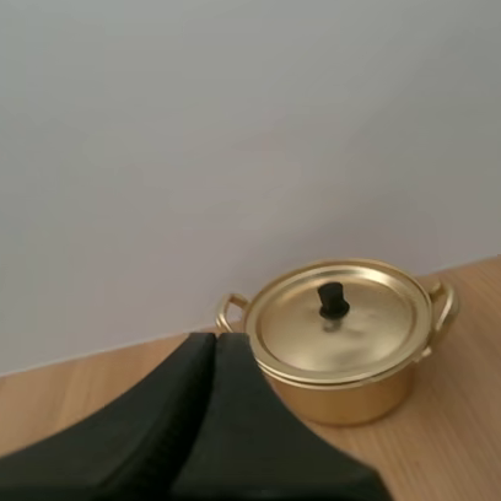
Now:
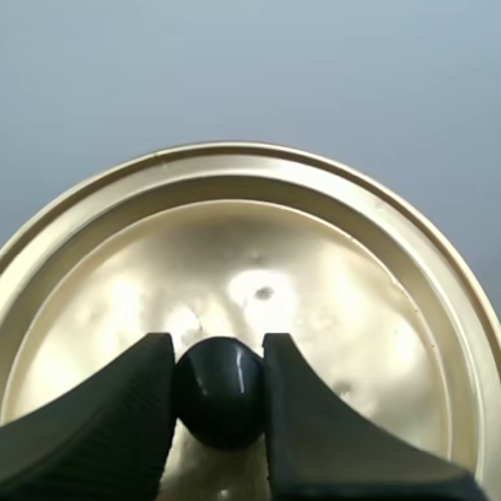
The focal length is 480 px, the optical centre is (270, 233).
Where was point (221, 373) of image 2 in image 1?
moved
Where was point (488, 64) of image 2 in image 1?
out of view
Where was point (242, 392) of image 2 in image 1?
moved
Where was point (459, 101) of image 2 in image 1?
out of view
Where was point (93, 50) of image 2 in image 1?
out of view
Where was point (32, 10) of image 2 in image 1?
out of view
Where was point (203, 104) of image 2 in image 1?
out of view
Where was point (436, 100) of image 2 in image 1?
out of view
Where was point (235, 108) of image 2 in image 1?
out of view
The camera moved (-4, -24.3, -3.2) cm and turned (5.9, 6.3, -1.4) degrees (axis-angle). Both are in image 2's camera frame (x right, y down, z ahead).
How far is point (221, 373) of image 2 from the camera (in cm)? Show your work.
Match in image 1: it moved, so can't triangulate
Depth by eye ~ 11.8 cm
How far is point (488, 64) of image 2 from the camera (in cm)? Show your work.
Match in image 1: out of view, so can't triangulate
Depth by eye ~ 42.2 cm
